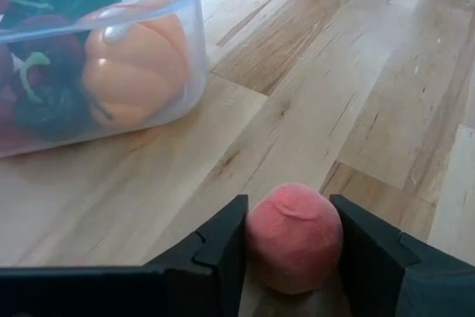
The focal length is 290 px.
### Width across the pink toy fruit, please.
2.8 cm

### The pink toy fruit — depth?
7.9 cm

